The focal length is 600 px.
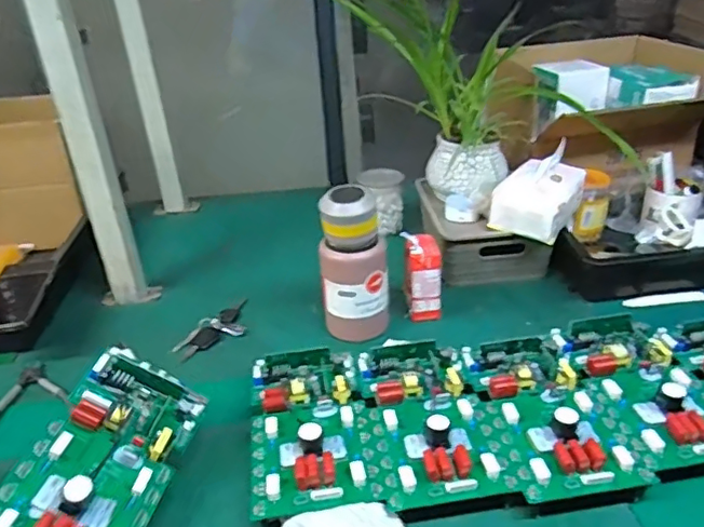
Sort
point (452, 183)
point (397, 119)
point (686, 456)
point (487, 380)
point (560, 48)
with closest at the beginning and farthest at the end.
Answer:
point (686, 456)
point (487, 380)
point (452, 183)
point (560, 48)
point (397, 119)

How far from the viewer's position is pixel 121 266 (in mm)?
920

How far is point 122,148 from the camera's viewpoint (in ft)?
3.828

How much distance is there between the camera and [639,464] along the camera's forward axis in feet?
1.888

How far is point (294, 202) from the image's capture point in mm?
1165

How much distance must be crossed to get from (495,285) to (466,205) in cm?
13.1

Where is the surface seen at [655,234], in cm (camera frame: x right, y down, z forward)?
(46.2, -4.3, 91.4)

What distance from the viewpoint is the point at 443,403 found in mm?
654

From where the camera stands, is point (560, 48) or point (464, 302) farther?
point (560, 48)

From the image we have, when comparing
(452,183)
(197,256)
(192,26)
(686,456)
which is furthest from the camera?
(192,26)

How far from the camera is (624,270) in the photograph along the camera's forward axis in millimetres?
830

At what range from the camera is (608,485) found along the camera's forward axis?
55.5 cm

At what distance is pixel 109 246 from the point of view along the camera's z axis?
90.4 cm

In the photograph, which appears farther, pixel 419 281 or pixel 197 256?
pixel 197 256

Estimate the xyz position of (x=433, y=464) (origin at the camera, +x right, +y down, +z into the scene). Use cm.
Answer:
(7.7, 19.1, 57.1)

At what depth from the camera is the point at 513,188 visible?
856 millimetres

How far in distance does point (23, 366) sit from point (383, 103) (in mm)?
1944

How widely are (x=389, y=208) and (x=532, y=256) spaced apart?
0.904 feet

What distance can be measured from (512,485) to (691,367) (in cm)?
28.4

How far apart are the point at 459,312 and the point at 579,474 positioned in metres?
0.333

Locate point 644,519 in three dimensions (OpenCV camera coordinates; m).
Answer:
(0.280, 0.246, 0.576)

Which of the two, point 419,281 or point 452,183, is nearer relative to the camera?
point 419,281

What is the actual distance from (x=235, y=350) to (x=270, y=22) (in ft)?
5.795
